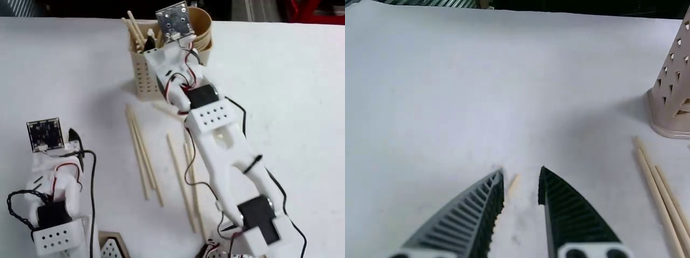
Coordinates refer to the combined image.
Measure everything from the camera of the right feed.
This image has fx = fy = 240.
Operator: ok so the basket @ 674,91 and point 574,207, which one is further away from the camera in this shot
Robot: basket @ 674,91
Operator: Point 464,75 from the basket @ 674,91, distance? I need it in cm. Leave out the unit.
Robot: 20.7
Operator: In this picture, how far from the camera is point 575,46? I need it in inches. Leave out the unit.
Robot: 11.8
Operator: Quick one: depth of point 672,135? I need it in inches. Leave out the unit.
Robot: 8.8
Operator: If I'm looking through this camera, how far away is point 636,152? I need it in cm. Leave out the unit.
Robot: 21.9
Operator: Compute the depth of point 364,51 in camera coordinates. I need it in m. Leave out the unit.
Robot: 0.314
